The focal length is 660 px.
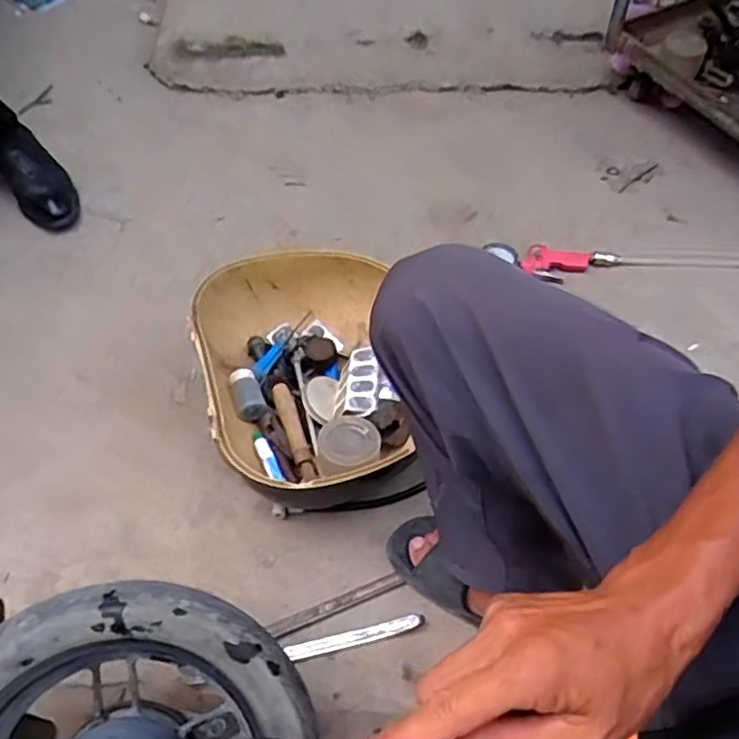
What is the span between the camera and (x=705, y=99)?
1.23 meters

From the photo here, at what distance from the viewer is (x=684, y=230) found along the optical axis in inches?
47.15

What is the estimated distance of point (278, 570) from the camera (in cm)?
86.3

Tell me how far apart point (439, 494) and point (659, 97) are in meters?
1.06

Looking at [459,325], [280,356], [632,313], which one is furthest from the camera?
[632,313]

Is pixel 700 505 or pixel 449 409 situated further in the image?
pixel 449 409

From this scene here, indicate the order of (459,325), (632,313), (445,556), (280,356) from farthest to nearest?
(632,313), (280,356), (445,556), (459,325)

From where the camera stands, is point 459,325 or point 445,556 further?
point 445,556

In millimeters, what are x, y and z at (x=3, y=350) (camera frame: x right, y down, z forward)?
(-576, -28, 1078)

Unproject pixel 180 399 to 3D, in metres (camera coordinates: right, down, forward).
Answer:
(-0.287, 0.047, 1.028)

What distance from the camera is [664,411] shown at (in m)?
0.49

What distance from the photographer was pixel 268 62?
1.46 m

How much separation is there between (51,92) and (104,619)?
1.30 meters

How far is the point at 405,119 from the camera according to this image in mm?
1458

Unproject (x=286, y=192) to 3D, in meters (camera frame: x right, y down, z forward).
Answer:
(-0.157, -0.335, 1.291)

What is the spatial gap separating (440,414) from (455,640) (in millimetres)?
412

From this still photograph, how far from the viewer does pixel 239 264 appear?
3.214 ft

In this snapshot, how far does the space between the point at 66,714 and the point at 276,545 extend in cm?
30.5

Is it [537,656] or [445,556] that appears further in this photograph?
[445,556]

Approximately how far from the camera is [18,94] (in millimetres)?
1509

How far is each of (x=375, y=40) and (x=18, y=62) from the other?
0.82 m

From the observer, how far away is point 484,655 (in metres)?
0.32

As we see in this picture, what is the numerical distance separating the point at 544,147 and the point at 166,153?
0.74 metres
